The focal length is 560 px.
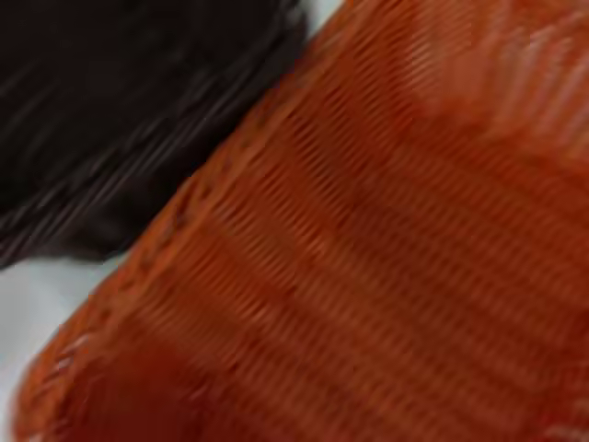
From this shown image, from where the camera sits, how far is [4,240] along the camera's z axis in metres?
0.195
